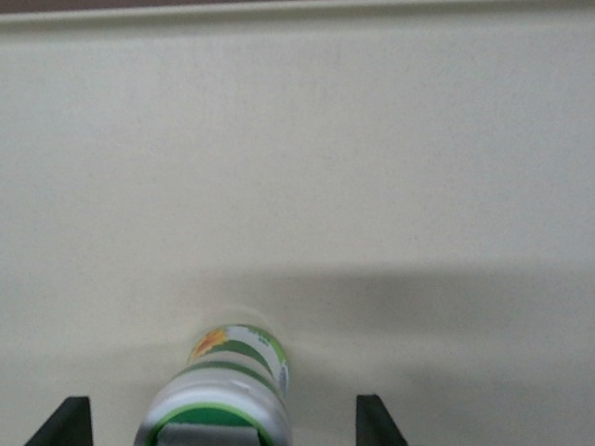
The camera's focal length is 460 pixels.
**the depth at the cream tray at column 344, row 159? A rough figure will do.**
I'd estimate 22 cm.

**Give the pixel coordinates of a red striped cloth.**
I can't answer that: there isn't a red striped cloth in the photo.

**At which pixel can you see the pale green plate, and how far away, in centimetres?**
There isn't a pale green plate in this view.

